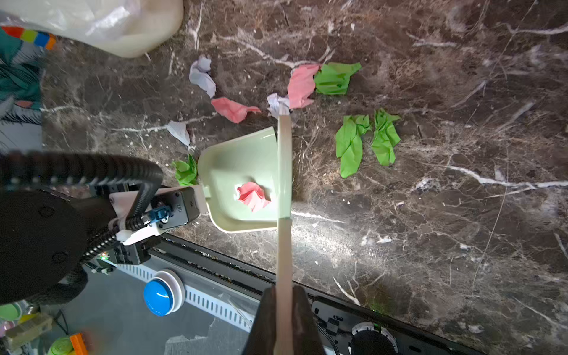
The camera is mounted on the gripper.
Jaw opening for the pink scrap at x=251, y=191? I need it in cm.
Around 3.7 cm
How far does the camera sit from the pink scrap at x=251, y=191? I need it in cm.
Around 31.6 cm
